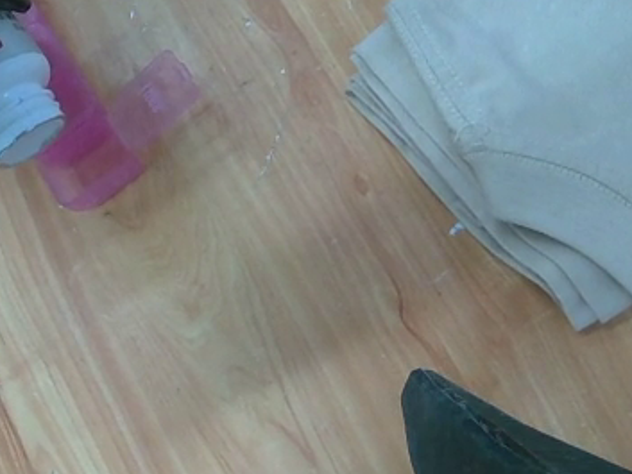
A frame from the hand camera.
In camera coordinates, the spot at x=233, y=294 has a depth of 30.1 centimetres.
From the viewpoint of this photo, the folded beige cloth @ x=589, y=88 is 26.8 centimetres away.
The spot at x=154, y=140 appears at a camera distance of 30.1 centimetres.
